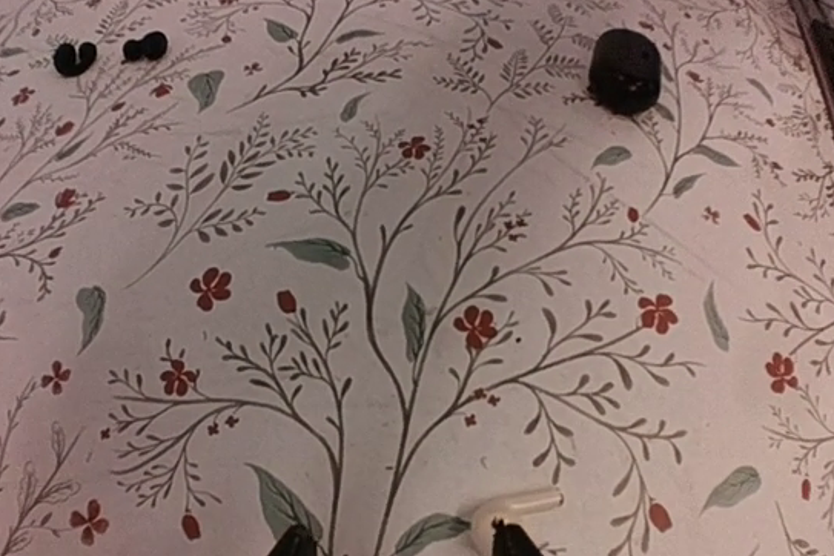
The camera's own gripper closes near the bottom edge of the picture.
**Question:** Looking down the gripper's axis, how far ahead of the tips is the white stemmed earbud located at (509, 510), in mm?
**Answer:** 41 mm

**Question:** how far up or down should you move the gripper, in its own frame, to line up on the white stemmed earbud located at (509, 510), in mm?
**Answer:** down by 39 mm

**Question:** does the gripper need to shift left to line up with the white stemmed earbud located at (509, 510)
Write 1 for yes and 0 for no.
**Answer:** 0

